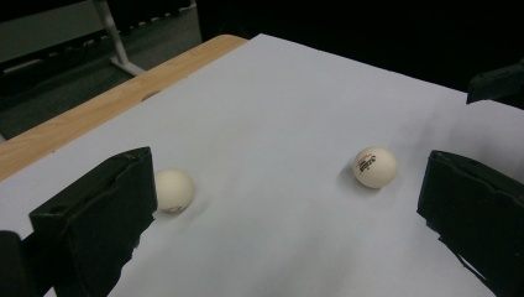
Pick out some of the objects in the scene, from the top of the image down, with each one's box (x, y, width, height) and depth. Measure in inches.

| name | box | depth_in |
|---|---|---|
| white paper sheet | [0, 35, 524, 262] | 12.8 |
| white ping pong ball | [353, 146, 45, 42] | 9.6 |
| white ping pong ball | [154, 168, 41, 45] | 8.9 |

